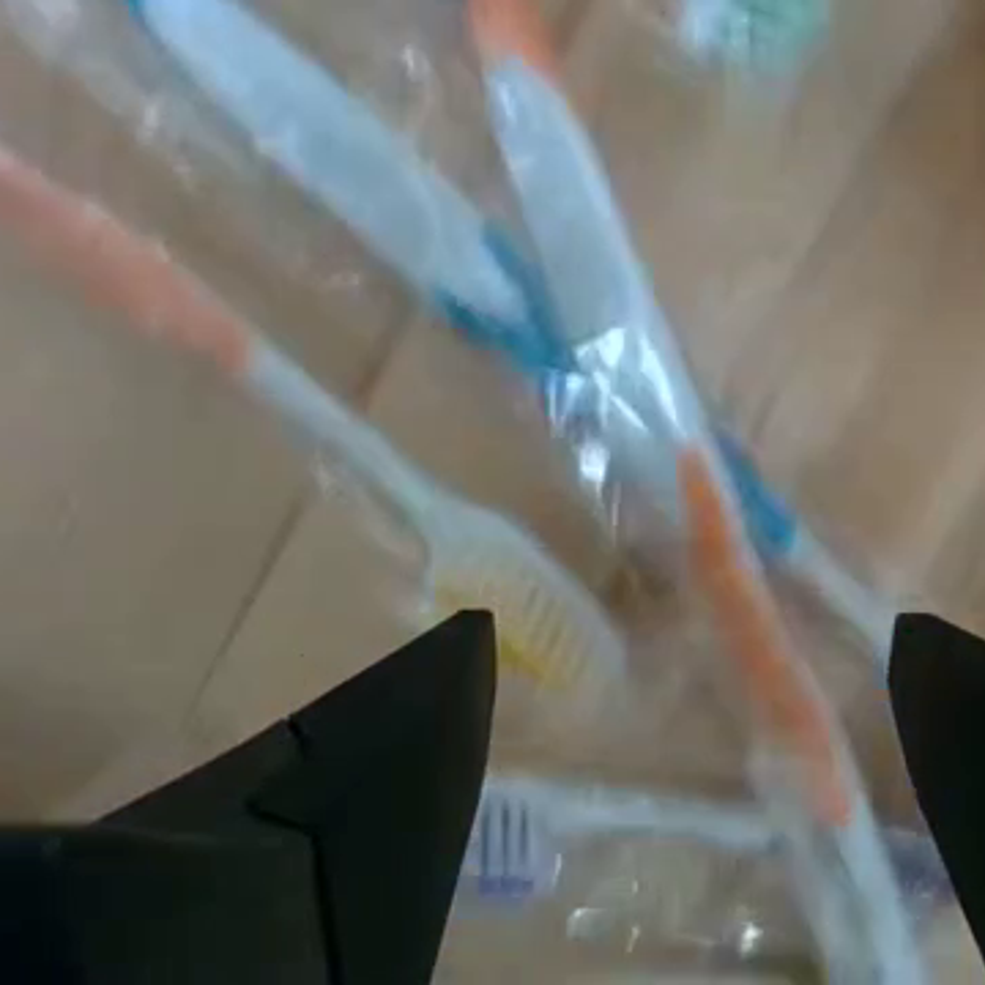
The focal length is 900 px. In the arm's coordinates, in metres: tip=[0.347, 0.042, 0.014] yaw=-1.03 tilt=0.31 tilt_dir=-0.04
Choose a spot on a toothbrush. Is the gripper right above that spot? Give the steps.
Toothbrush: pixel (491, 570)
Where the gripper would land: (652, 601)
Gap right in the picture ≈ -0.025 m
Gap up in the picture ≈ 0.005 m
Picture right, in the arm's axes = (cos(yaw), sin(yaw)) = (cos(-1.03), sin(-1.03)) = (0.515, -0.857)
Picture up, in the arm's axes = (-sin(yaw), cos(yaw)) = (0.857, 0.515)
Move = gap right × picture right + gap up × picture up = -0.025 × (0.515, -0.857) + 0.005 × (0.857, 0.515) = (-0.009, 0.024) m
Goal = tip + move = (0.347, 0.042) + (-0.009, 0.024) = (0.338, 0.066) m
Distance to move = √((-0.009)² + 0.024²) = 0.026 m
Lined up (within 0.02 m)? 0.026 ≥ 0.02, so no
